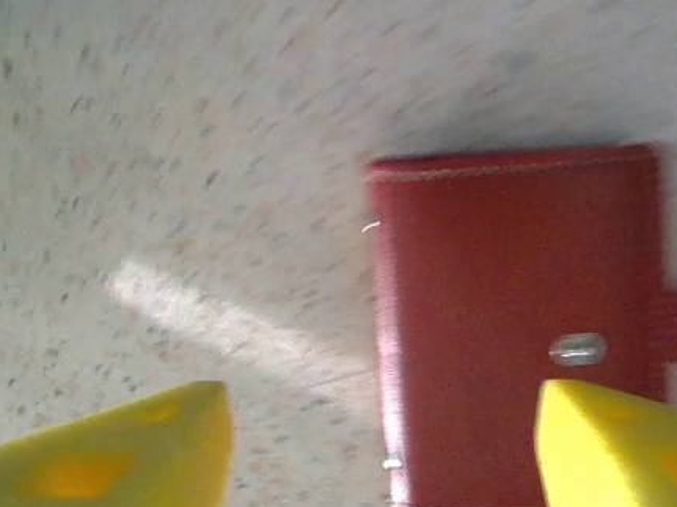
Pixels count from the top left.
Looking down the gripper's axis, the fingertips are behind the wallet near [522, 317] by 6 centimeters.
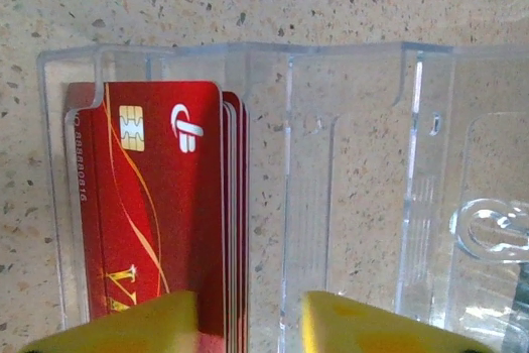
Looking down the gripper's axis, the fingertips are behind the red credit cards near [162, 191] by 1 centimeter.
